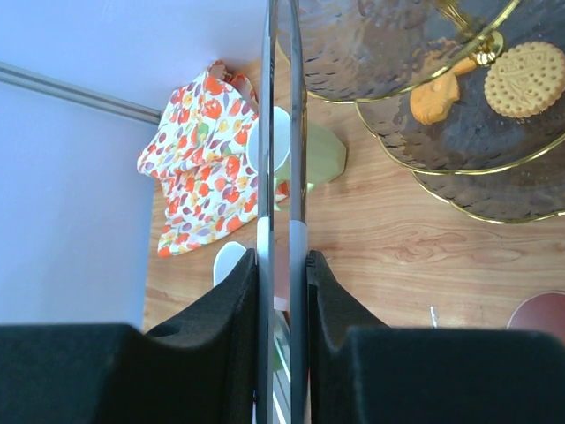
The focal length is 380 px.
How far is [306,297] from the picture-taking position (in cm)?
10.5

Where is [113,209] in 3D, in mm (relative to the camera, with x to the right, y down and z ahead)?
(-400, -5, 920)

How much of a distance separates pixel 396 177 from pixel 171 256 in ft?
1.853

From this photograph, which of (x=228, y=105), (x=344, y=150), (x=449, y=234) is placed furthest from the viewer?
(x=228, y=105)

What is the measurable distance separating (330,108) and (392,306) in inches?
11.03

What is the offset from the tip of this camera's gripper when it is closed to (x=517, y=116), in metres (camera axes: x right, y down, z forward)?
(0.150, -0.081, 0.087)

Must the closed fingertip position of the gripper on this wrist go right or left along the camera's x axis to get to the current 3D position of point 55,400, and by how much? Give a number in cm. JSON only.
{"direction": "left", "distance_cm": 2.1}

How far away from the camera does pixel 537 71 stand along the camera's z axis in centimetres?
22.6

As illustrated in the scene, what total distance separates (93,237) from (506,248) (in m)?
0.843

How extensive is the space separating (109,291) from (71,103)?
435 mm

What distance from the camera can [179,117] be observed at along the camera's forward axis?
2.668 feet

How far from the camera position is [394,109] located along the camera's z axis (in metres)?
0.302

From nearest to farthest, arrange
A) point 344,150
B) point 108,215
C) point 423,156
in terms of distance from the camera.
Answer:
point 423,156 < point 344,150 < point 108,215

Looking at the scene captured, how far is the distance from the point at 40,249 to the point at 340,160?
0.689m

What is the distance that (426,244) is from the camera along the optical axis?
1.312ft

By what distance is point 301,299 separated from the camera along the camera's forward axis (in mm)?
112

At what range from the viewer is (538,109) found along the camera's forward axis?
0.227 metres

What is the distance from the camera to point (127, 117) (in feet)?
3.107

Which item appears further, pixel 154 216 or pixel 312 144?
pixel 154 216

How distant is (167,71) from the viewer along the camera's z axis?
2.505 feet

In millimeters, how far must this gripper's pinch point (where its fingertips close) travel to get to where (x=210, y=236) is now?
560

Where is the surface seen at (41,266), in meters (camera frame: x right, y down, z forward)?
(-0.505, 0.114, 0.819)

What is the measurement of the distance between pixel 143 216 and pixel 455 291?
0.793 metres

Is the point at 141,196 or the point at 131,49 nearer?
the point at 131,49

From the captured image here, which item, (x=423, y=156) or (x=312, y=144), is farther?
(x=312, y=144)

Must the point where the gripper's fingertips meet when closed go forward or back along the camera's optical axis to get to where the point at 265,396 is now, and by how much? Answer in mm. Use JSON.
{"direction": "back", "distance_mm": 44}

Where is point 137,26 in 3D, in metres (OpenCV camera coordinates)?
(-0.230, -0.294, 0.611)
